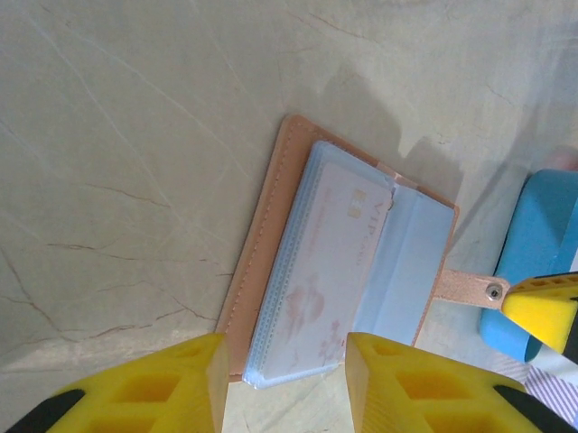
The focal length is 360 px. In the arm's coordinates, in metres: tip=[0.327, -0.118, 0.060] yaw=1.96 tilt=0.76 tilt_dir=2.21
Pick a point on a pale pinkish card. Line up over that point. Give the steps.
Pale pinkish card: at (339, 262)
Where the gripper would land: (203, 294)
Error right in the picture ≈ 0.057 m
Error up in the picture ≈ -0.001 m
Picture right, in the arm's axes = (cos(yaw), sin(yaw)) = (cos(1.96), sin(1.96)) = (-0.379, 0.925)
Picture up, in the arm's axes = (-sin(yaw), cos(yaw)) = (-0.925, -0.379)
Move = error right × picture right + error up × picture up = 0.057 × (-0.379, 0.925) + (-0.001) × (-0.925, -0.379) = (-0.021, 0.053) m
Goal = tip + move = (0.327, -0.118) + (-0.021, 0.053) = (0.306, -0.065) m
Length of the move = √((-0.021)² + 0.053²) = 0.057 m
Lined up to begin with (within 0.02 m)? 0.057 ≥ 0.02, so no
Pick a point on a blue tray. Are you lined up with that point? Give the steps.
Blue tray: at (542, 262)
Where the gripper would land: (203, 294)
Error right in the picture ≈ 0.307 m
Error up in the picture ≈ -0.066 m (as if seen from straight overhead; perspective puts the point's pixel above the landing spot)
Picture right, in the arm's axes = (cos(yaw), sin(yaw)) = (cos(1.96), sin(1.96)) = (-0.379, 0.925)
Picture up, in the arm's axes = (-sin(yaw), cos(yaw)) = (-0.925, -0.379)
Move = error right × picture right + error up × picture up = 0.307 × (-0.379, 0.925) + (-0.066) × (-0.925, -0.379) = (-0.055, 0.309) m
Goal = tip + move = (0.327, -0.118) + (-0.055, 0.309) = (0.272, 0.191) m
Length of the move = √((-0.055)² + 0.309²) = 0.314 m
Lined up (within 0.02 m)? 0.314 ≥ 0.02, so no
